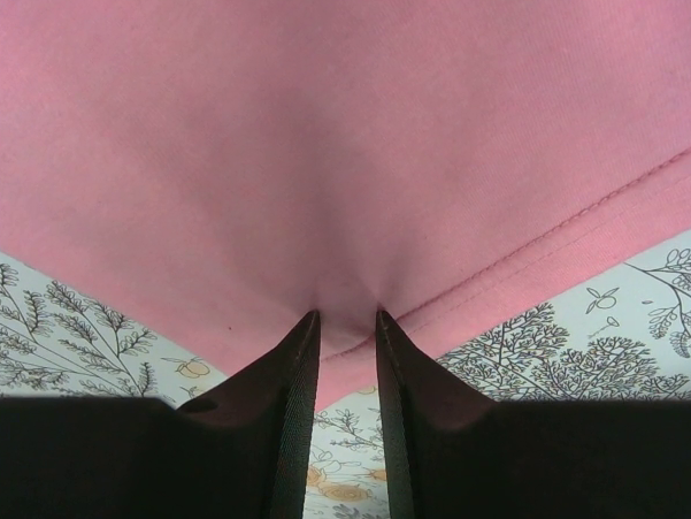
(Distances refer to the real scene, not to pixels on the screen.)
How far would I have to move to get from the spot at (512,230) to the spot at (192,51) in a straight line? 0.089 metres
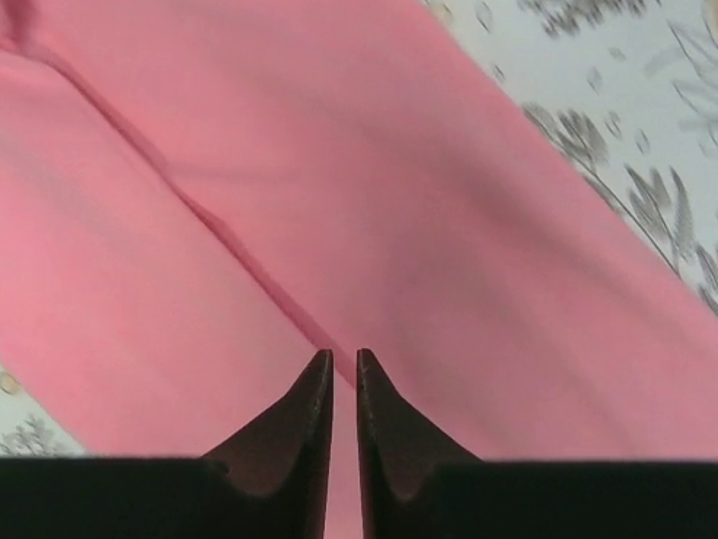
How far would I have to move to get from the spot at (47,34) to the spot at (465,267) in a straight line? 0.169 metres
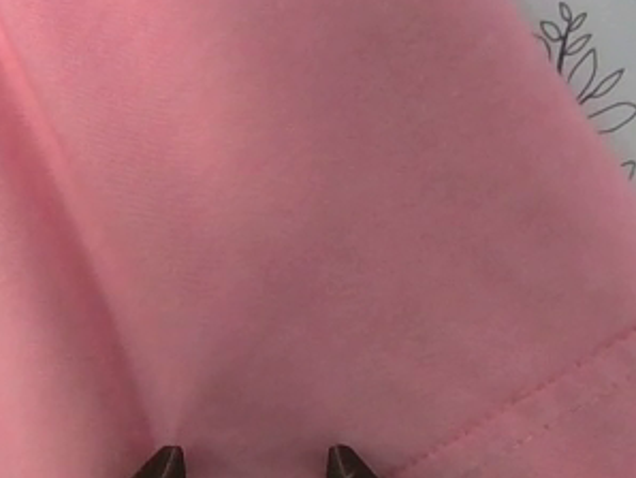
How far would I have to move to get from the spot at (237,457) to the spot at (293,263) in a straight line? 0.039 metres
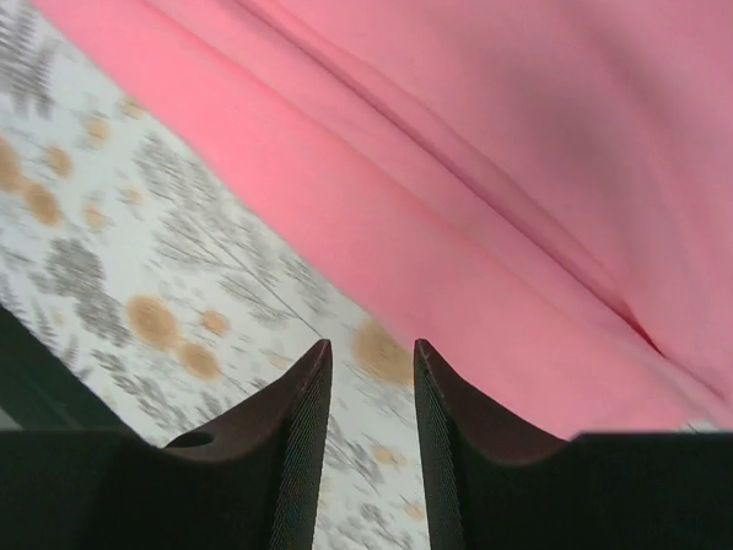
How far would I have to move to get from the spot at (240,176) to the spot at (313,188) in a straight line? 0.044 metres
